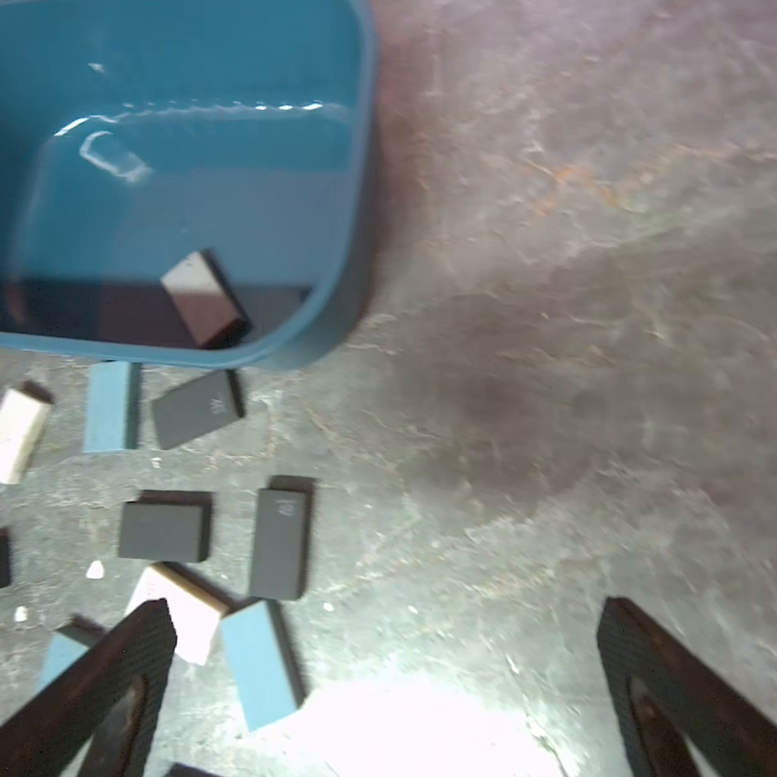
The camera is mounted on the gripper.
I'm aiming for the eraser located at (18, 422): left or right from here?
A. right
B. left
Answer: B
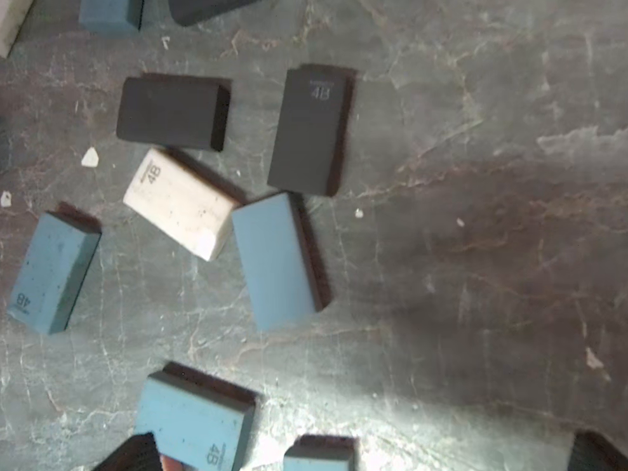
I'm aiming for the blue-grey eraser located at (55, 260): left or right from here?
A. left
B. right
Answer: A
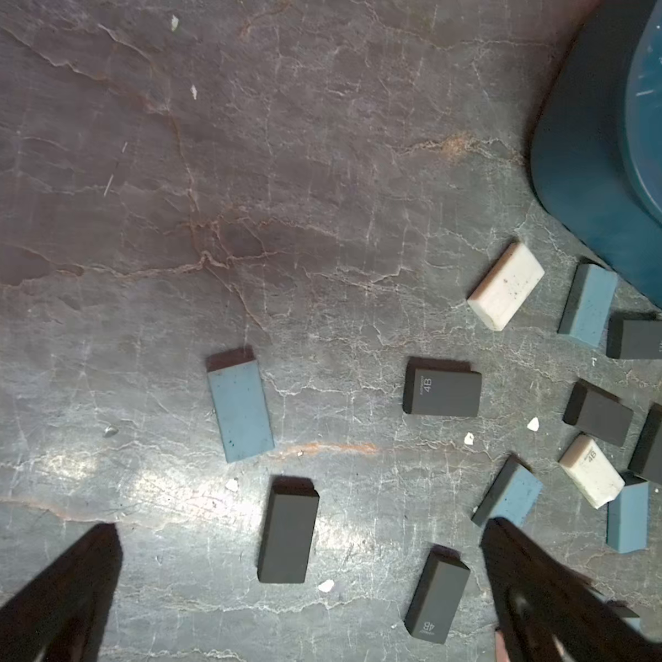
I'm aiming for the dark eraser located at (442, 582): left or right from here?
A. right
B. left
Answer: A
